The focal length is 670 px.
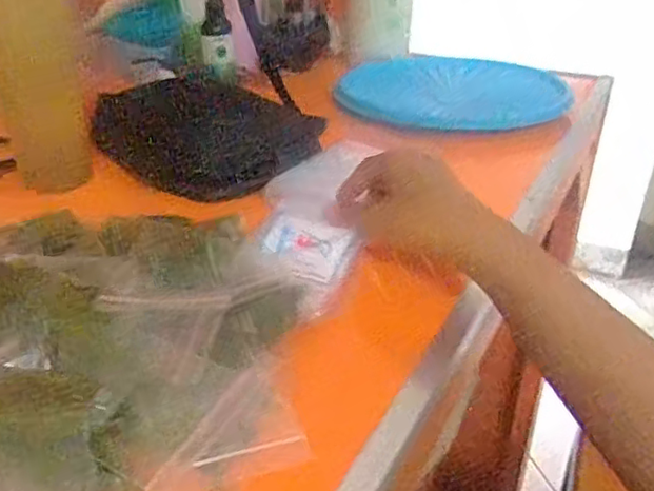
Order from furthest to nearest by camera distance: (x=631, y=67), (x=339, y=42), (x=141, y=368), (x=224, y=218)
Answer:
(x=631, y=67), (x=339, y=42), (x=224, y=218), (x=141, y=368)

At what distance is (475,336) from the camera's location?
372mm

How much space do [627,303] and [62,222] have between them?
4.596 ft

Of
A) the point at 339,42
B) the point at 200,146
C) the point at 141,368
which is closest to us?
the point at 141,368

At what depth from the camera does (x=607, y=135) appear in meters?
1.655

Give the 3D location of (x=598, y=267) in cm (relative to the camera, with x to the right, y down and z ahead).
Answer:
(63.7, 5.1, 158.8)

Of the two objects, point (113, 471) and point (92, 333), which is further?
point (92, 333)

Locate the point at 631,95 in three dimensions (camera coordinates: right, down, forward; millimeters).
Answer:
(712, -352, 1588)

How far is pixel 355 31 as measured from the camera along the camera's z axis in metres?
0.803

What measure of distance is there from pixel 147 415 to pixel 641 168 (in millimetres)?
1483

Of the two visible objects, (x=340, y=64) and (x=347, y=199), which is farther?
(x=340, y=64)

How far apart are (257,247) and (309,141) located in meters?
0.183

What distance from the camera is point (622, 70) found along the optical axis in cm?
163.5

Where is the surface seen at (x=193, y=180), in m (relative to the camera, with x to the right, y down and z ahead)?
(-0.110, -0.053, 0.545)

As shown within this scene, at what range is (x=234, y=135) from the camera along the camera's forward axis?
58.1 centimetres

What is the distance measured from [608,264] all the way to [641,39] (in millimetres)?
521

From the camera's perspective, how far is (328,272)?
0.395 meters

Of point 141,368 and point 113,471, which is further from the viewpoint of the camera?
point 141,368

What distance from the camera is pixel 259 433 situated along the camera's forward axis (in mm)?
303

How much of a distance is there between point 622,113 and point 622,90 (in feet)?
0.179

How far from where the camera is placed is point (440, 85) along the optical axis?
0.672 meters

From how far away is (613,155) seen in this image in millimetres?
1629

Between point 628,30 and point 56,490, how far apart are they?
5.440ft
